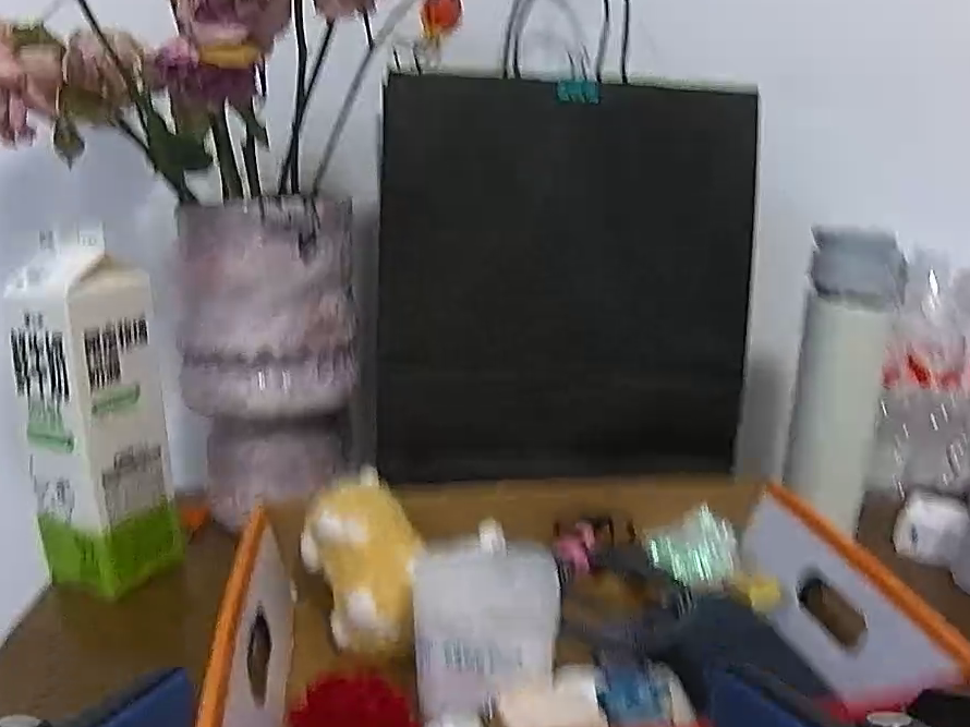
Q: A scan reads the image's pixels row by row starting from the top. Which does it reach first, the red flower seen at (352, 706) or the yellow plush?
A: The yellow plush
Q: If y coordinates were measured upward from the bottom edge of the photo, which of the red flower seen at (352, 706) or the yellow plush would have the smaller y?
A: The red flower
